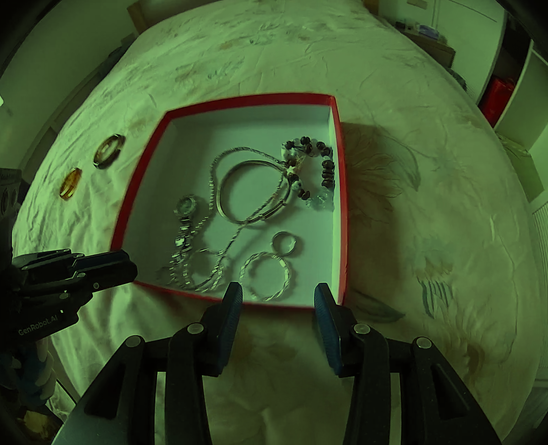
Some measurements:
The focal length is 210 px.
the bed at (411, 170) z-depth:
0.178 m
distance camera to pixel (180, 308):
0.155 m
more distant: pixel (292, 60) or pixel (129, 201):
Pixel (292, 60)
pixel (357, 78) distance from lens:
0.253 m
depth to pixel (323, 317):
0.090 m
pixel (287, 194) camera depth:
0.196 m
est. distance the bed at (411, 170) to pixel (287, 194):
0.128 m
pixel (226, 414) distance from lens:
0.119 m
